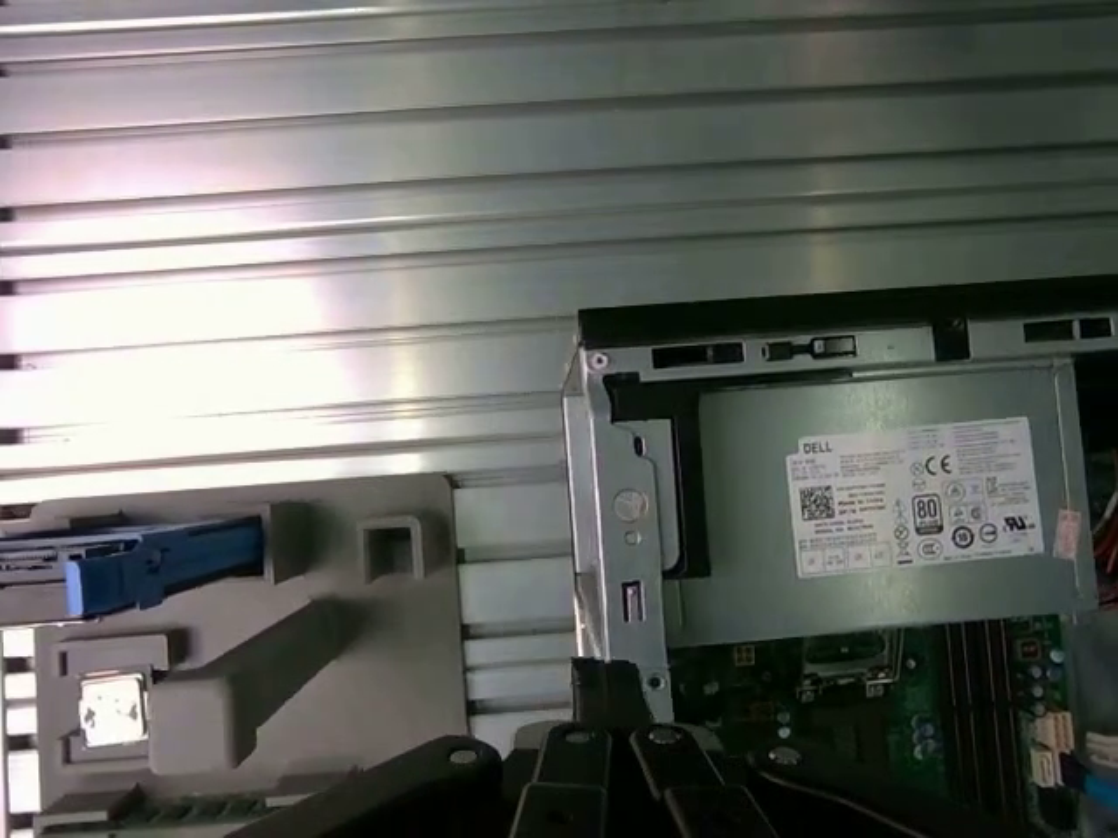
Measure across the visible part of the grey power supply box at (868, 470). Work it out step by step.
Actual size ≈ 7.5 cm
Edges: (860, 380), (882, 625)
Size in pixels = sqrt((882 - 860)^2 + (625 - 380)^2) = 246 px
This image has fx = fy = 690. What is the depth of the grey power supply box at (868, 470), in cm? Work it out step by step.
Distance = focal length * actual size / size in pixels = 690 * 7.5 / 246 = 21.0 cm
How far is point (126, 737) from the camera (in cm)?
33.4
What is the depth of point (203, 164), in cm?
36.8
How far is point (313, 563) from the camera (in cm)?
35.5
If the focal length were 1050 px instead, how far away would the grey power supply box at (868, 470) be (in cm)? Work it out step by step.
Distance = focal length * actual size / size in pixels = 1050 * 7.5 / 246 = 32.0 cm
